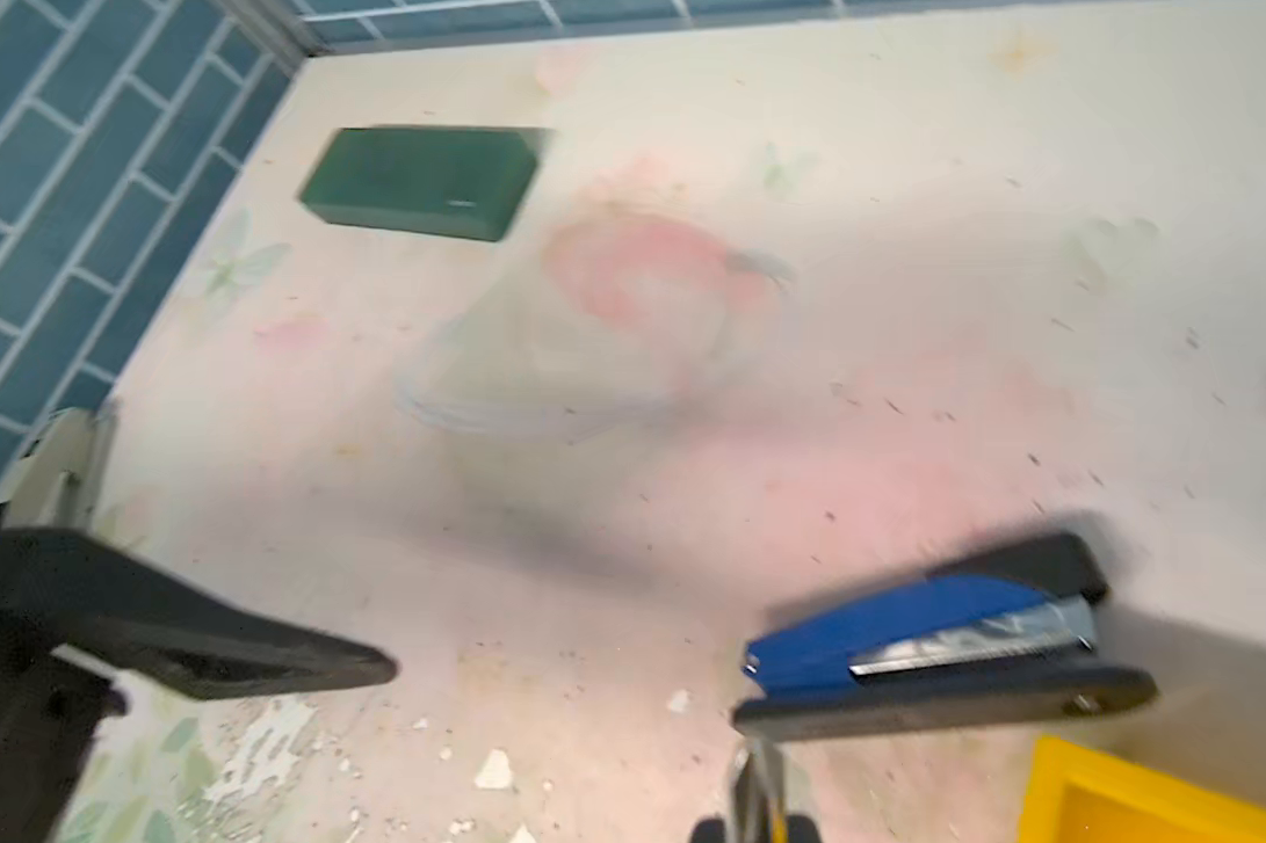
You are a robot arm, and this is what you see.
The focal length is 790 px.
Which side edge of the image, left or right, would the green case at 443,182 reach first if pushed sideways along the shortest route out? left
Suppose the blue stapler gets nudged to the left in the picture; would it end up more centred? yes
